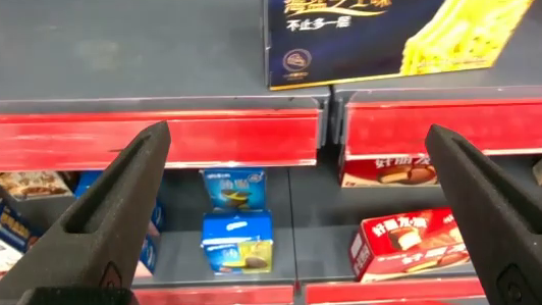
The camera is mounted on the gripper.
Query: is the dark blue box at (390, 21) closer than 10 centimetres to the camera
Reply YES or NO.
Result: NO.
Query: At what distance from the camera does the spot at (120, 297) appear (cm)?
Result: Roughly 6.4 centimetres from the viewpoint.
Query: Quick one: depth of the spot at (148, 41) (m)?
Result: Roughly 0.256 metres.
